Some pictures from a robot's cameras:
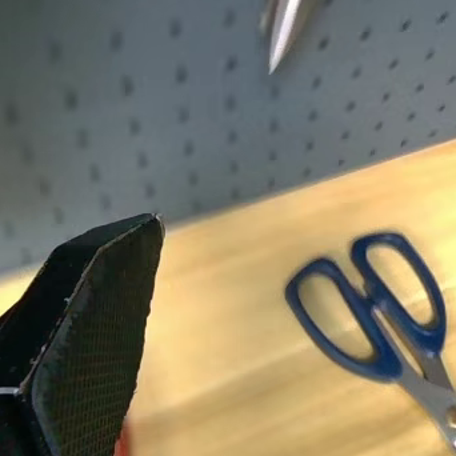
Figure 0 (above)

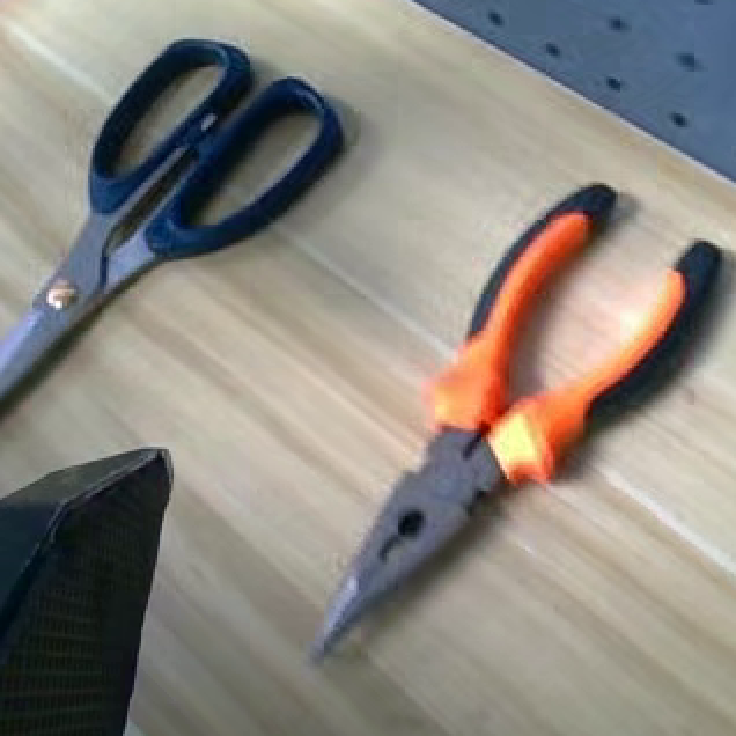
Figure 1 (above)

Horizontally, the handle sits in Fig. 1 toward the left.
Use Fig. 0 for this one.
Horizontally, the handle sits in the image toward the right.
